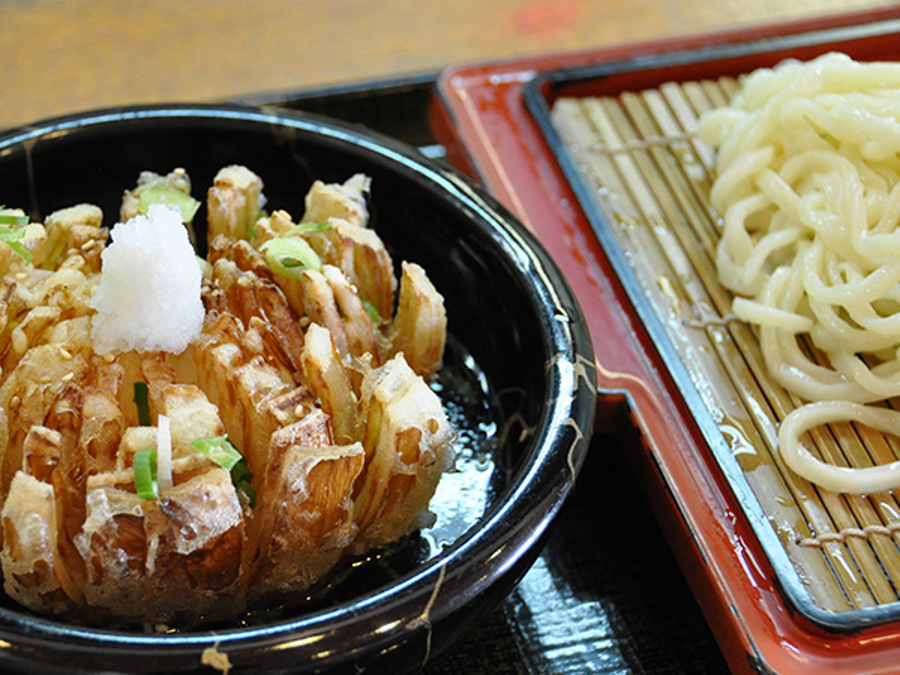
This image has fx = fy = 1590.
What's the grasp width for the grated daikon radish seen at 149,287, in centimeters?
I'd put it at 2.0 centimeters.
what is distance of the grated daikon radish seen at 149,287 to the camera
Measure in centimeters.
Close to 32.1 centimeters.
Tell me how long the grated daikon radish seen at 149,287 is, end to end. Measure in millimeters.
Around 30 millimeters, longest side.
